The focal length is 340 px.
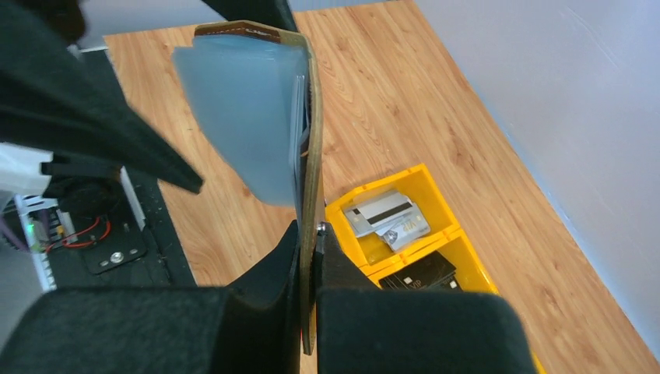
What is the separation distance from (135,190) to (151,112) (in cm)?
13.2

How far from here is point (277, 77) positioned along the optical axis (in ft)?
0.462

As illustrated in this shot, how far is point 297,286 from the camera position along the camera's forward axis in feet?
0.257

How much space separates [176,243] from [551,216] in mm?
727

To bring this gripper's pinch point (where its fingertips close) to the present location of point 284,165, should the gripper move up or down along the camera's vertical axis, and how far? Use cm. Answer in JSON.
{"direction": "up", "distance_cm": 2.9}

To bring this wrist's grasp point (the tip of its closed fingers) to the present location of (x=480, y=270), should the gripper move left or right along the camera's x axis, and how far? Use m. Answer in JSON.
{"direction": "right", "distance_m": 0.241}

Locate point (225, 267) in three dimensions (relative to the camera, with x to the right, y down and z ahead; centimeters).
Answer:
(-14.4, 11.7, 47.4)

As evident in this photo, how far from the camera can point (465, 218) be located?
0.634 m

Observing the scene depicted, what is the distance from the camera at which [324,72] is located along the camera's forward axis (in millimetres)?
667

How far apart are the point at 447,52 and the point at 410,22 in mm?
117

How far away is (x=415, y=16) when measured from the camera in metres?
0.827

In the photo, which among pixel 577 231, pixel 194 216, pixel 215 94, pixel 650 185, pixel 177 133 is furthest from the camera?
pixel 577 231

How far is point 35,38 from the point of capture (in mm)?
86

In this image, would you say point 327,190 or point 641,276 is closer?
point 327,190

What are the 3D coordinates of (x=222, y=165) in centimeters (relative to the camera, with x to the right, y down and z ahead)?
(-16.5, -3.1, 53.1)

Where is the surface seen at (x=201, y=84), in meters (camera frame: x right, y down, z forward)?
(-0.057, -0.046, 0.152)

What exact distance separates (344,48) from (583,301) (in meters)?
0.694

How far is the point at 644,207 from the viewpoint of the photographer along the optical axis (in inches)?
23.27

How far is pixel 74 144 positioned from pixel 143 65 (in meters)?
0.516

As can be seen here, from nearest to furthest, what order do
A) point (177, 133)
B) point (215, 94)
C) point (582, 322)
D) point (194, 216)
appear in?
point (215, 94) < point (194, 216) < point (177, 133) < point (582, 322)

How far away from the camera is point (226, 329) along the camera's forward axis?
1.41 inches

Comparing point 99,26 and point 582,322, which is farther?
point 582,322

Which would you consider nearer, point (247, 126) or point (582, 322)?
point (247, 126)

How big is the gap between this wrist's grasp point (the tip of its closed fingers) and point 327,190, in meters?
0.420

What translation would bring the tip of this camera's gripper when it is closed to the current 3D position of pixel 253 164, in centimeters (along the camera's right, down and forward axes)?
(-3.3, -3.1, 2.8)

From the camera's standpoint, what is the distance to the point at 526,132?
0.721 metres

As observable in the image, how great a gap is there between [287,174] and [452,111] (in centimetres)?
65.4
